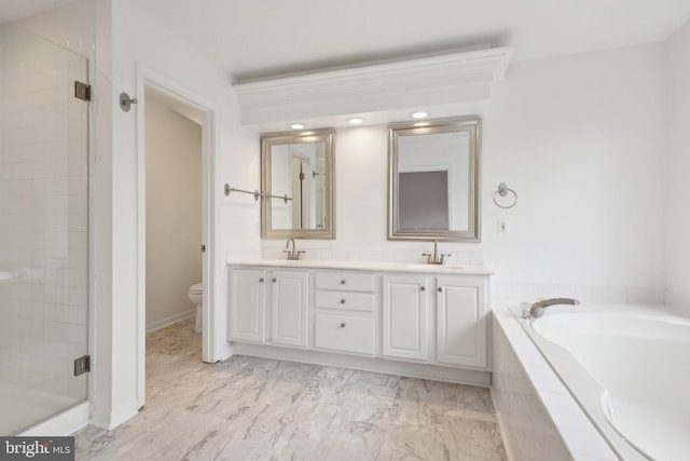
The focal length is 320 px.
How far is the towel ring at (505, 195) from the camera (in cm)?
248.0
